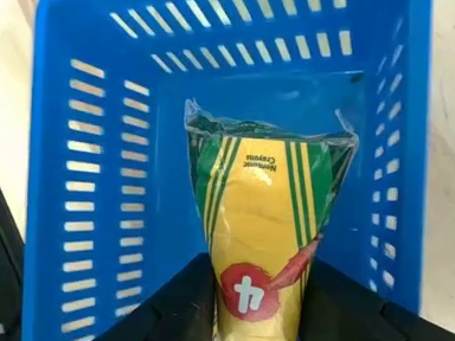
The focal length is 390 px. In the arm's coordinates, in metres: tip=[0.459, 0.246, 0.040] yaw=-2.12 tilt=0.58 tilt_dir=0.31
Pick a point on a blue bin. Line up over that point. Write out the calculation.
Blue bin: at (72, 175)
Spot straight below the gripper: (260, 274)
Error right in the picture: about -0.063 m
Error up in the picture: about 0.030 m
Picture right, in the arm's axes = (cos(yaw), sin(yaw)) = (cos(-2.12), sin(-2.12)) = (-0.522, -0.853)
Picture up, in the arm's axes = (-sin(yaw), cos(yaw)) = (0.853, -0.522)
Move = error right * picture right + error up * picture up = -0.063 * (-0.522, -0.853) + 0.030 * (0.853, -0.522) = (0.058, 0.038) m
Goal = tip + move = (0.459, 0.246) + (0.058, 0.038) = (0.517, 0.284) m
Length of the move = sqrt(0.058^2 + 0.038^2) = 0.069 m
Lined up already (within 0.02 m)? 0.069 >= 0.02, so no
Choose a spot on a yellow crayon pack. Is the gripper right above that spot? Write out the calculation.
Yellow crayon pack: at (264, 235)
Spot straight below the gripper: (260, 274)
Error right in the picture: about 0.011 m
Error up in the picture: about 0.013 m
Picture right, in the arm's axes = (cos(yaw), sin(yaw)) = (cos(-2.12), sin(-2.12)) = (-0.522, -0.853)
Picture up, in the arm's axes = (-sin(yaw), cos(yaw)) = (0.853, -0.522)
Move = error right * picture right + error up * picture up = 0.011 * (-0.522, -0.853) + 0.013 * (0.853, -0.522) = (0.005, -0.016) m
Goal = tip + move = (0.459, 0.246) + (0.005, -0.016) = (0.464, 0.230) m
Length of the move = sqrt(0.005^2 + (-0.016)^2) = 0.017 m
Lined up (within 0.02 m)? 0.017 < 0.02, so yes
